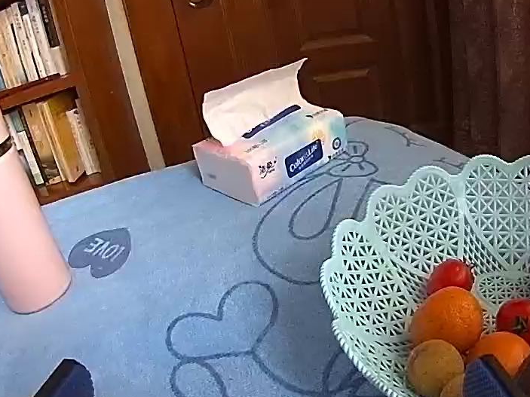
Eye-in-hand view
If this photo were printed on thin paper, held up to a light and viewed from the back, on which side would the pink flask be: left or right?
right
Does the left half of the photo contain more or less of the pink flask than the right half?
more
